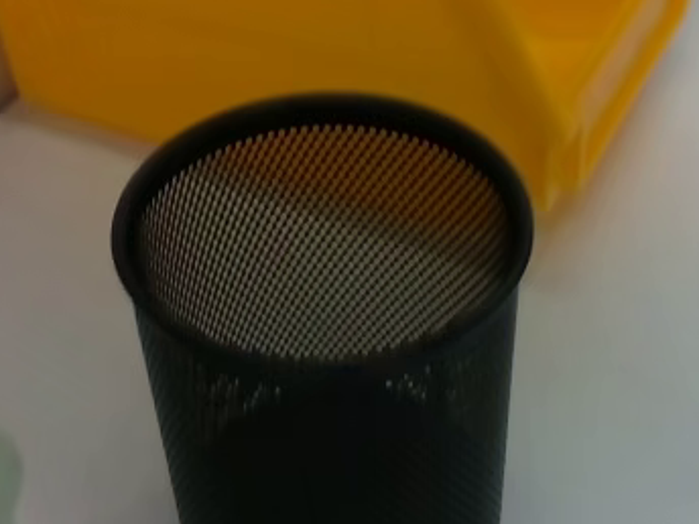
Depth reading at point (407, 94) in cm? 35.3 centimetres
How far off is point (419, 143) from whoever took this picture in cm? 27.4 centimetres
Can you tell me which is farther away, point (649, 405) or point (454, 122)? point (649, 405)
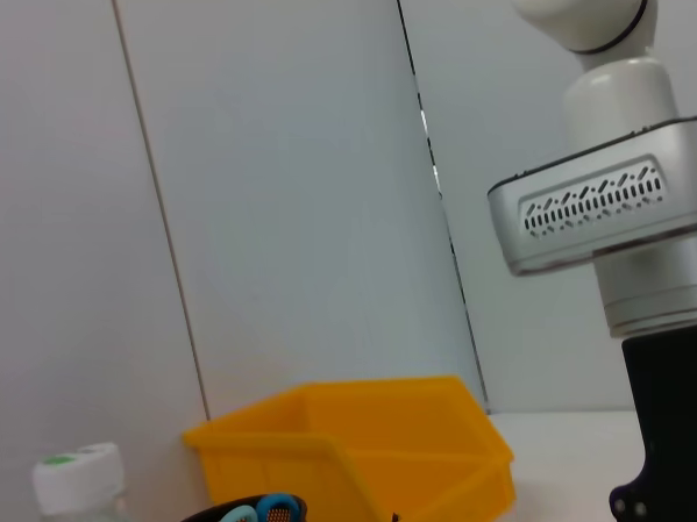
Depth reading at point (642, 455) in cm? 63.7 centimetres
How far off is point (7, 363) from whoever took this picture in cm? 49.7 centimetres
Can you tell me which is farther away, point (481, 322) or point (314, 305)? point (481, 322)
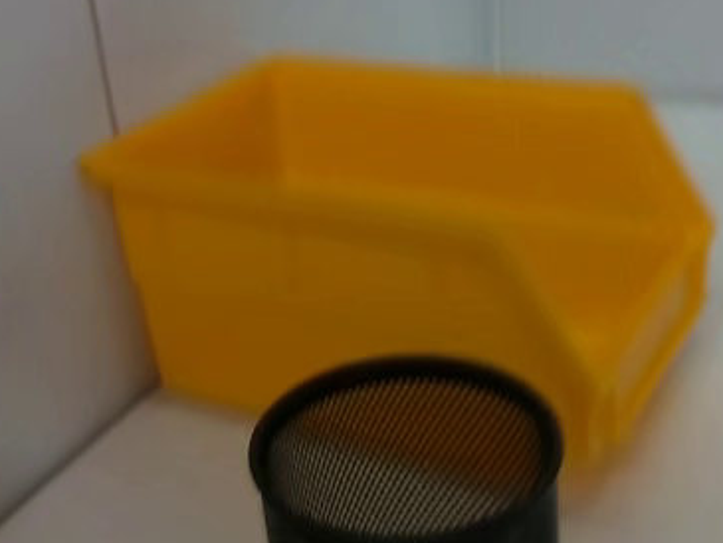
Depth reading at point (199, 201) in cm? 46.3 centimetres
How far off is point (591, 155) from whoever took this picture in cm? 51.2 centimetres
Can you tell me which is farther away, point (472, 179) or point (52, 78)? point (472, 179)
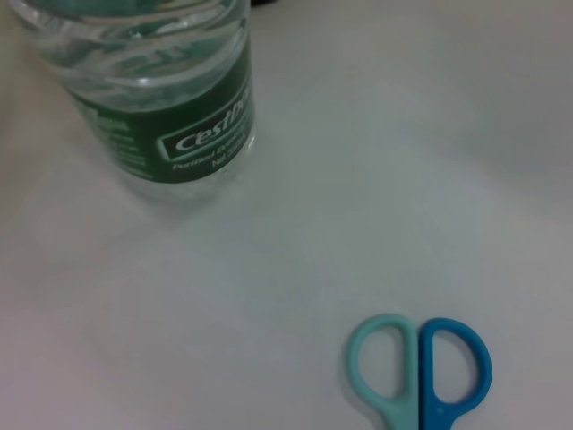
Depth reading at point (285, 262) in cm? 21.7 centimetres
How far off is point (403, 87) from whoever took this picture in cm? 24.2 centimetres
